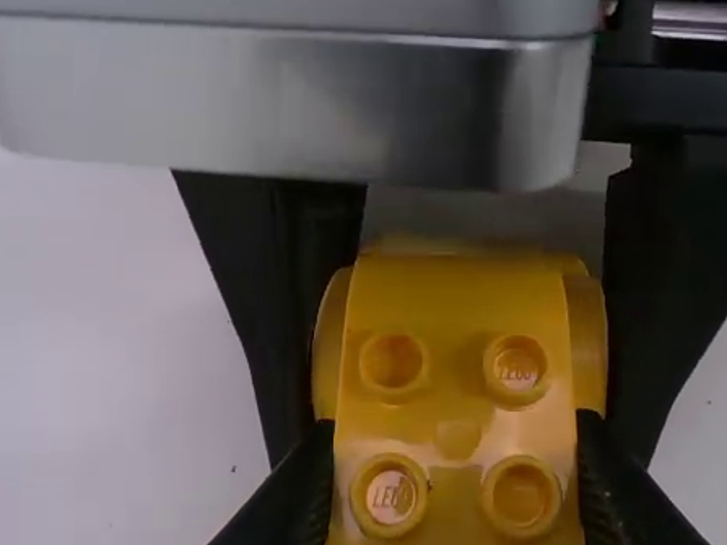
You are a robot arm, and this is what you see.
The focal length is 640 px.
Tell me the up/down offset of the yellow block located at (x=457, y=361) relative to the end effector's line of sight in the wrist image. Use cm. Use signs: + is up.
1.8
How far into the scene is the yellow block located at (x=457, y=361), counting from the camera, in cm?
8.6
